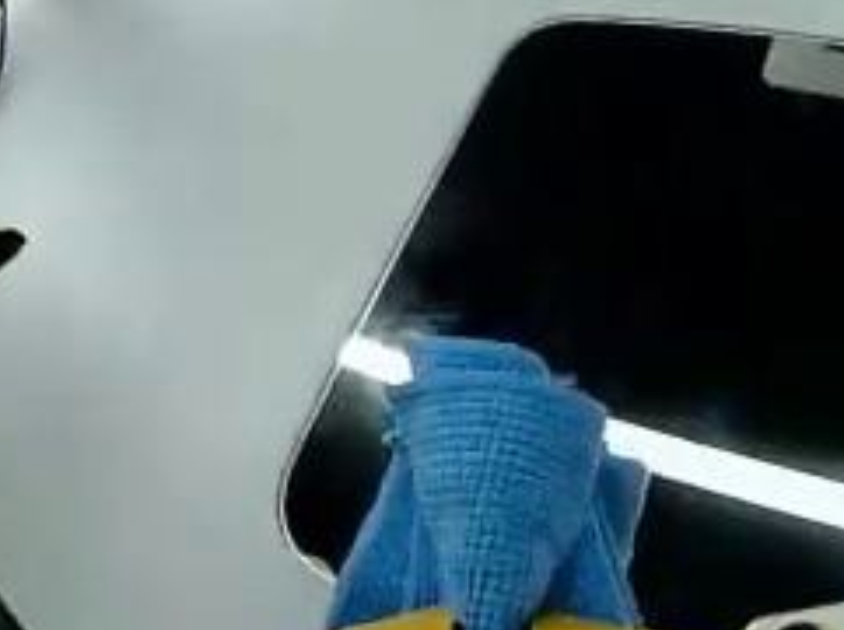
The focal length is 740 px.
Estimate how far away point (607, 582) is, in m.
0.104
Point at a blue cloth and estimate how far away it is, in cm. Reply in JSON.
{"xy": [506, 516], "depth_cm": 10.1}
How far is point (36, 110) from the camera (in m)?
0.373
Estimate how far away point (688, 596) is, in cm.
11.8
